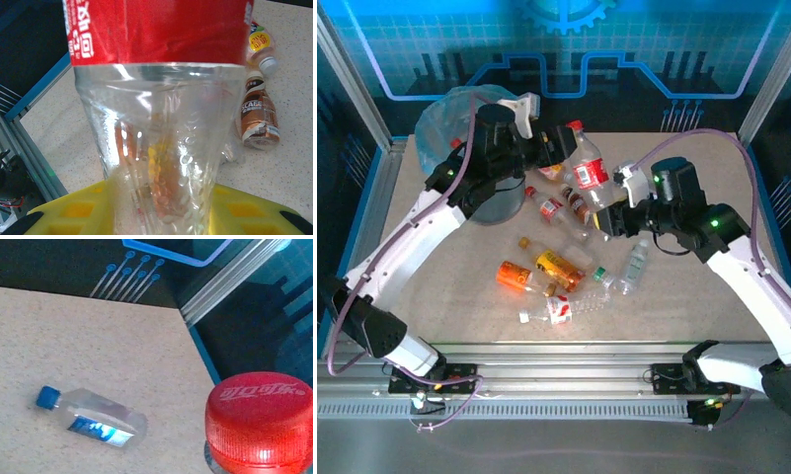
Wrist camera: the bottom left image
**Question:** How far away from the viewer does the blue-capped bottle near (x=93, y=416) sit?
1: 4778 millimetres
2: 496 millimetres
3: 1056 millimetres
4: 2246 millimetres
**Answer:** 2

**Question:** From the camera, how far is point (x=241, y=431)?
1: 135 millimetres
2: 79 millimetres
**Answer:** 2

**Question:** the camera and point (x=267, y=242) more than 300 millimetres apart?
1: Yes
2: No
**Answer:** 1

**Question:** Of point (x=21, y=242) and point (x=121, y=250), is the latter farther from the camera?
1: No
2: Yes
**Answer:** 2

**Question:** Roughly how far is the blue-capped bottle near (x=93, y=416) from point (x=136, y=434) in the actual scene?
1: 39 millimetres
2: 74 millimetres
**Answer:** 2

